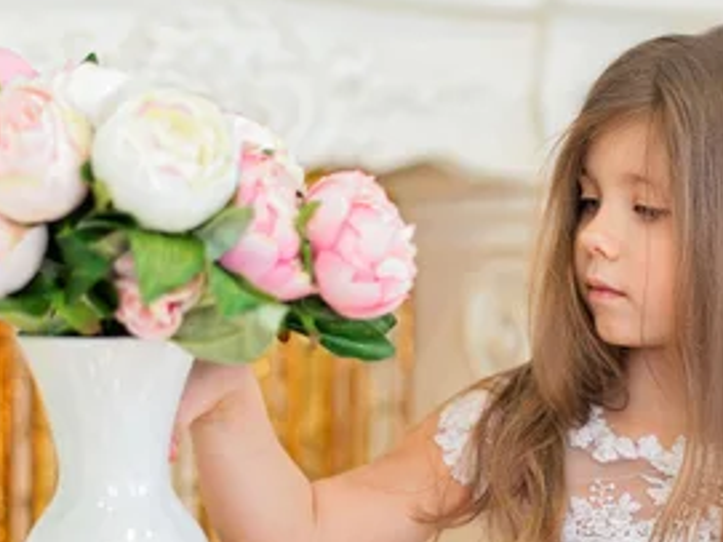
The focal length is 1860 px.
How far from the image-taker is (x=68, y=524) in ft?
3.88

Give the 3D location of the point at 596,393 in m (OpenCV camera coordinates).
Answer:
(0.21, 0.11, 1.69)

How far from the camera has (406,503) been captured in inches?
64.8

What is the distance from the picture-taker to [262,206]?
43.6 inches

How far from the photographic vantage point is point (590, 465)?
5.45 feet

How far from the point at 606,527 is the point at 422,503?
17cm

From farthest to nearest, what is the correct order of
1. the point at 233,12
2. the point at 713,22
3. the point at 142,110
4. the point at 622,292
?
the point at 713,22
the point at 233,12
the point at 622,292
the point at 142,110

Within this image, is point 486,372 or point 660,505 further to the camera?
point 486,372

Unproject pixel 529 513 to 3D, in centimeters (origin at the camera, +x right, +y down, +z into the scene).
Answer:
(15, 21, 164)

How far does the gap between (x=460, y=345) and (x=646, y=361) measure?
92 cm

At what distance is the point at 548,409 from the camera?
1.67m

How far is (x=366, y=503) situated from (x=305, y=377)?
40.2 inches

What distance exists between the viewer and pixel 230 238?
1.09m

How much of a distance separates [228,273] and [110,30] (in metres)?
1.00

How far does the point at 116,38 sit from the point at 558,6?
605 millimetres

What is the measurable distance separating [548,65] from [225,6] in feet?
1.56

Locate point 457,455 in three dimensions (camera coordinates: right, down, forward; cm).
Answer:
(9, 17, 167)

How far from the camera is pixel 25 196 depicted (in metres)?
1.05

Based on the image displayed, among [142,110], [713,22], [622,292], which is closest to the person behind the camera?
[142,110]

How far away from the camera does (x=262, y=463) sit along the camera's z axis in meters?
1.48

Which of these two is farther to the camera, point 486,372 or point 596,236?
point 486,372

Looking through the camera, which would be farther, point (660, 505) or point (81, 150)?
point (660, 505)

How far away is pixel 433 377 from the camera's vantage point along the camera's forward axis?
2.66 metres
